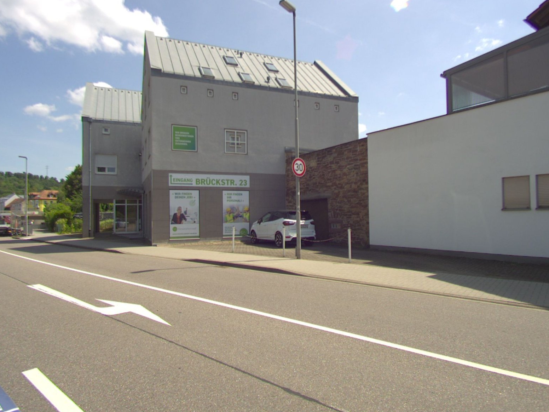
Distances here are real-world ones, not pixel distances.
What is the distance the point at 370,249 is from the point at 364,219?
1327 mm

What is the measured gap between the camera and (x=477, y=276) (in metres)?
8.37

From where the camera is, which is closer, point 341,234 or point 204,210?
point 341,234

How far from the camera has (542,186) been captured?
9660 mm

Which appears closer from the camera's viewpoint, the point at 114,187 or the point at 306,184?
the point at 306,184

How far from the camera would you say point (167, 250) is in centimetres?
1553

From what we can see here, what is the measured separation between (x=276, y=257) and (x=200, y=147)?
8375 mm

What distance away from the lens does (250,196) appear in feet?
63.1

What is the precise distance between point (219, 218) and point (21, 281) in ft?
35.6

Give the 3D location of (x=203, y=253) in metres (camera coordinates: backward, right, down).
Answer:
(-14.12, -2.86, 1.84)

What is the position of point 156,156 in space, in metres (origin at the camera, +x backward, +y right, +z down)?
(-17.27, -5.85, -2.36)

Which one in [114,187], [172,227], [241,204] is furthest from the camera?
[114,187]

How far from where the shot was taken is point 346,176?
15.9 meters

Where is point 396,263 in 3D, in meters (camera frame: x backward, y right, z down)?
(-10.49, 3.58, 1.64)

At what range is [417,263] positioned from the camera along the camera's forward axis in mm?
10429

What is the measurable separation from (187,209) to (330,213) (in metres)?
7.13

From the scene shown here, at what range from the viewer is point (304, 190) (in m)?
18.7

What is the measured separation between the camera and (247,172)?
19.2 metres

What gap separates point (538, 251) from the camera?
9.64 metres

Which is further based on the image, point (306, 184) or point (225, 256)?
point (306, 184)

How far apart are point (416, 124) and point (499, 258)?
4960mm

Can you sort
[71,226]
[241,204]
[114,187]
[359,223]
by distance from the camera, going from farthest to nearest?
[71,226], [114,187], [241,204], [359,223]

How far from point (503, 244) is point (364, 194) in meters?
5.70
